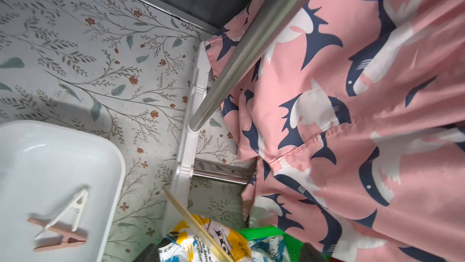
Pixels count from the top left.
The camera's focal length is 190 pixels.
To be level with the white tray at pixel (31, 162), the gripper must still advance seven inches.
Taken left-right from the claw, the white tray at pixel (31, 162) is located twelve inches left.
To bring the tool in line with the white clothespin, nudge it left.
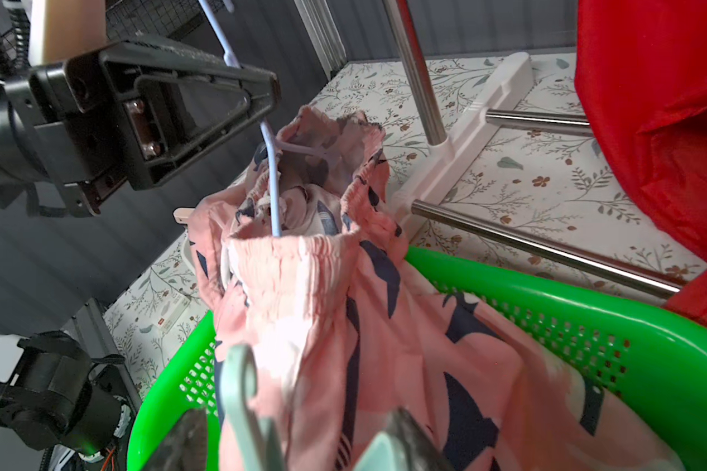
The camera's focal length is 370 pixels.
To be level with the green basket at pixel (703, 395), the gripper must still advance three inches.
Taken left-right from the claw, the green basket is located eight inches right.
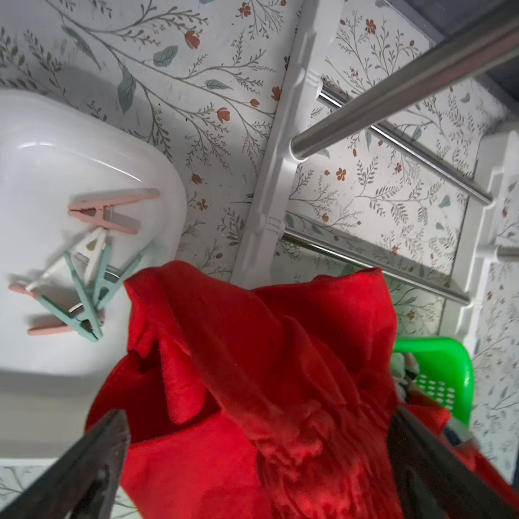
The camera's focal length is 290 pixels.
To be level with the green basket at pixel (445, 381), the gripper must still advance eight inches.
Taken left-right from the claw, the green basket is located ten inches right.
